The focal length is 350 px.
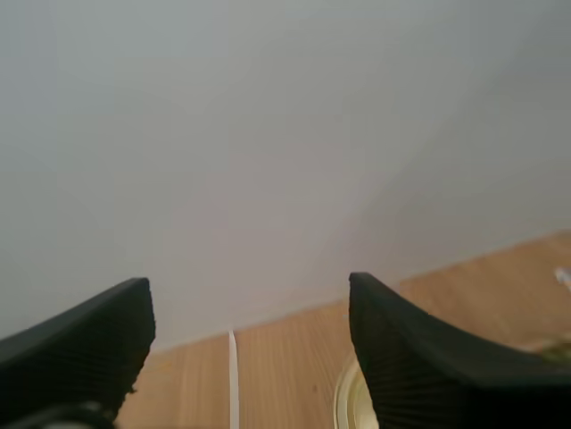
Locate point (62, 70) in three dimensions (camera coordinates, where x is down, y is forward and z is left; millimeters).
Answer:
(-120, 287, 193)

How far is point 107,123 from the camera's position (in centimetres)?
31.7

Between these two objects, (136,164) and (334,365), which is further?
(334,365)

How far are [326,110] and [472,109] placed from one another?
0.501 feet

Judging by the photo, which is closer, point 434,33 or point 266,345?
point 434,33

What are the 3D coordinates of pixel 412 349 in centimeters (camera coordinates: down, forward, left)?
(2.7, 6.9, -2.4)

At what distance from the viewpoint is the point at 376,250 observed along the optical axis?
451 millimetres

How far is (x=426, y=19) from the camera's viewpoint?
0.982ft

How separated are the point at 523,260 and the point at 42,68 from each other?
0.624 metres

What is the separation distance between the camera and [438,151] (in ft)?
1.237

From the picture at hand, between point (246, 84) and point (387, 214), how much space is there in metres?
0.222

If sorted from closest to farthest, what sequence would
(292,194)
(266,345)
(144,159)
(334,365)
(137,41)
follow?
(137,41)
(144,159)
(292,194)
(334,365)
(266,345)

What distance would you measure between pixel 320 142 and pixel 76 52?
8.93 inches

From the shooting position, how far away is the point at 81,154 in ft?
1.084

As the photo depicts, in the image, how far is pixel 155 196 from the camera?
0.366 metres

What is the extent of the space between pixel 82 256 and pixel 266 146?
0.826 feet

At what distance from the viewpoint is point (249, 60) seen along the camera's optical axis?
11.84 inches

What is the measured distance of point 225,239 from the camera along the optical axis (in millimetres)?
411

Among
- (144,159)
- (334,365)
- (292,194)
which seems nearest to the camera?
(144,159)

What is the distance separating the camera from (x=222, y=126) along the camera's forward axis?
332mm

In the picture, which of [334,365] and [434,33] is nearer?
[434,33]

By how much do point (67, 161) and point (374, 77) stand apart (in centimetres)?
30.4

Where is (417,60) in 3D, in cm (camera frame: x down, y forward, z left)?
(-14.2, 31.9, -11.7)
